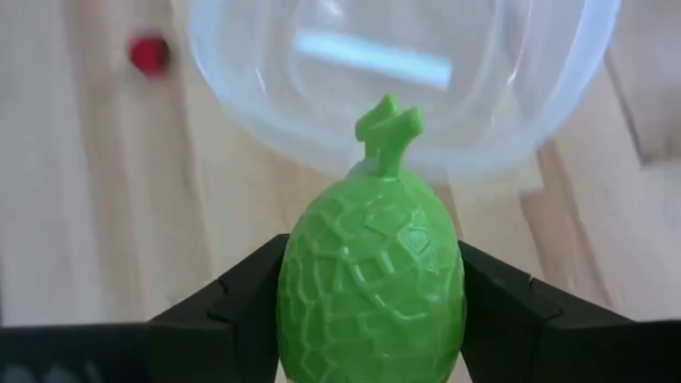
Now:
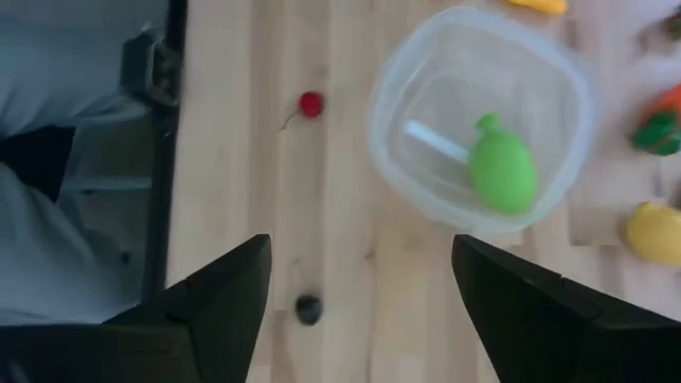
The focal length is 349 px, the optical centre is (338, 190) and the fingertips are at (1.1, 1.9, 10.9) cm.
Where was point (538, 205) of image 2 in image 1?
[550, 101]
